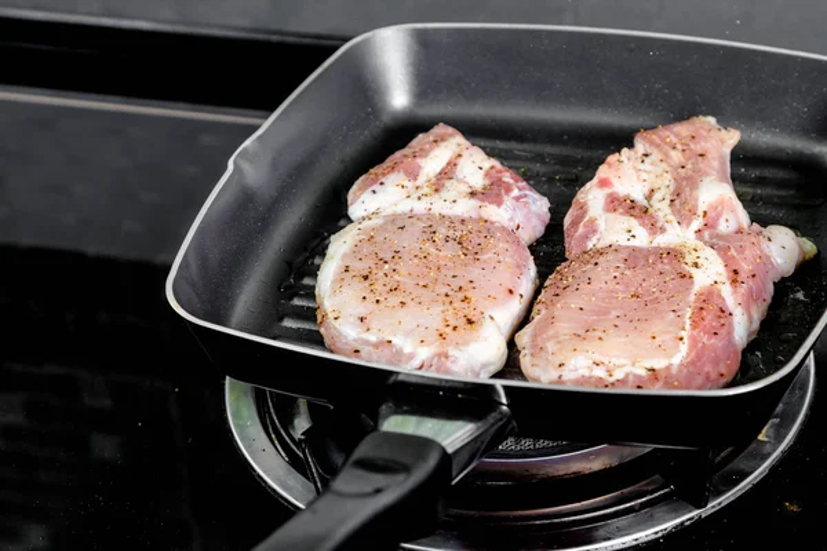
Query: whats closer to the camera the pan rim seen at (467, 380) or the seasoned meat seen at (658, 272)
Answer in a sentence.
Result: The nearer one is the pan rim.
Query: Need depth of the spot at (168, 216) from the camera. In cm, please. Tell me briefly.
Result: Maybe 81.6cm.
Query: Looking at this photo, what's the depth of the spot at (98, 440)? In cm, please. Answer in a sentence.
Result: The spot at (98, 440) sits about 67.2cm away.
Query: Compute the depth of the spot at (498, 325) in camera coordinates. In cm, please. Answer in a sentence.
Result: The depth is 64.6cm.
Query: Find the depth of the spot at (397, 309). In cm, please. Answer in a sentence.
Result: The depth is 64.4cm.
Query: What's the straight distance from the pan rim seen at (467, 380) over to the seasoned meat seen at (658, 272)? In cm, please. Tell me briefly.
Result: Roughly 15.5cm.
